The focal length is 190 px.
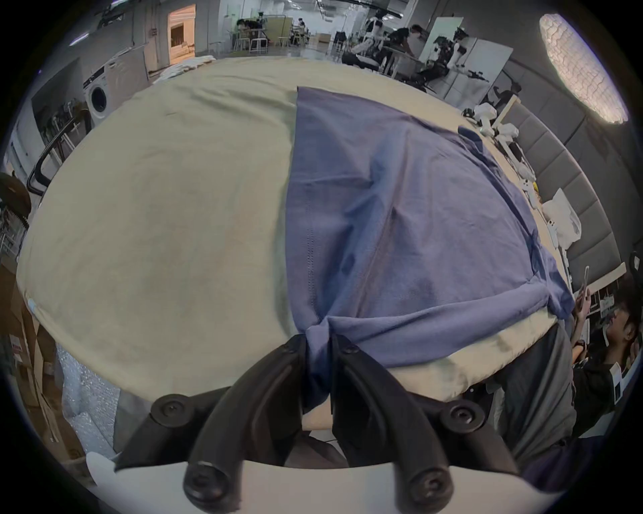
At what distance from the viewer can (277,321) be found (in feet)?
0.397

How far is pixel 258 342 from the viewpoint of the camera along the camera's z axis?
11.1 centimetres

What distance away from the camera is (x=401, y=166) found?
7.96 inches

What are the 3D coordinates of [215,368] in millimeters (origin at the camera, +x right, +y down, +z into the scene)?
(-70, 72, 97)

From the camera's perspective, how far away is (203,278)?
0.116 meters

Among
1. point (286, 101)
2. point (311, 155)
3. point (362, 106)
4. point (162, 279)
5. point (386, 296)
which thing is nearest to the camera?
point (162, 279)

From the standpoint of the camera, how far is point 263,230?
14.1cm

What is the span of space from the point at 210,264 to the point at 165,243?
46 millimetres

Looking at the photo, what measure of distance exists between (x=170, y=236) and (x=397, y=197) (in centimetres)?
21.2

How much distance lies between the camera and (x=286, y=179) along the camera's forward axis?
163 mm

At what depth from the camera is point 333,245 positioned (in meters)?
0.149

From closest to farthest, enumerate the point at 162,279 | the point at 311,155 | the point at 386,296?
the point at 162,279 < the point at 386,296 < the point at 311,155

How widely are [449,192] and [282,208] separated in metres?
0.227

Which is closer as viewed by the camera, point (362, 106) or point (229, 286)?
point (229, 286)

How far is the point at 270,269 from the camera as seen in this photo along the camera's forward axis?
0.135m

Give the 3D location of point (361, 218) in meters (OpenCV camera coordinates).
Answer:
(0.035, -0.035, 0.164)

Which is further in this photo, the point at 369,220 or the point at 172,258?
the point at 369,220

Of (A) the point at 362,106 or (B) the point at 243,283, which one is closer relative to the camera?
(B) the point at 243,283

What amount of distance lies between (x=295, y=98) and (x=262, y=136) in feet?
0.495

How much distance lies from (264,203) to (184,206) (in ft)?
0.238

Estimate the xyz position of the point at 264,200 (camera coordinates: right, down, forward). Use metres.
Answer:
(-0.048, -0.048, 0.150)

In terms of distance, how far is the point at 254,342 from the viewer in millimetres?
111

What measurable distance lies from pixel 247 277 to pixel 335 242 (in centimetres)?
7.2
